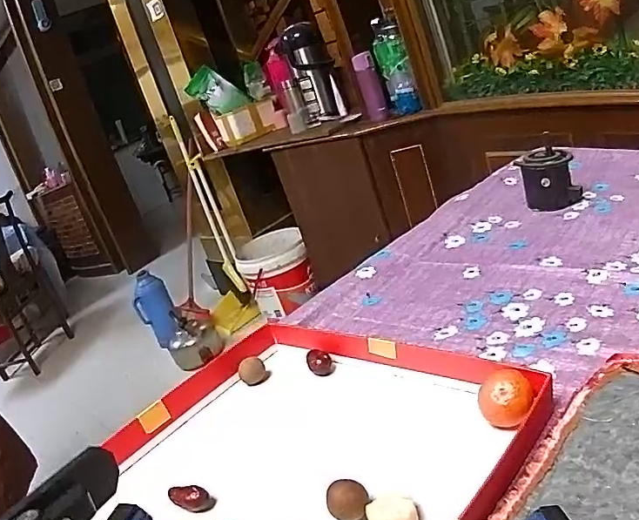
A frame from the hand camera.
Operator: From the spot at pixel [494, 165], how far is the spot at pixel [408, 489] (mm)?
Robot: 1424mm.
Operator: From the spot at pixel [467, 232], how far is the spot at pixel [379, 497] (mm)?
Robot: 400mm.
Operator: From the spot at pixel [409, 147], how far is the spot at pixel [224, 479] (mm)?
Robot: 1453mm.
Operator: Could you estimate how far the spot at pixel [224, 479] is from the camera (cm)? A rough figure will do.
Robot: 33cm.
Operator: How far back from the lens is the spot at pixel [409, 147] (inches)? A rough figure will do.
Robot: 65in.
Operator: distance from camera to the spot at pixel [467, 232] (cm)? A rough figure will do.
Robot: 60cm.
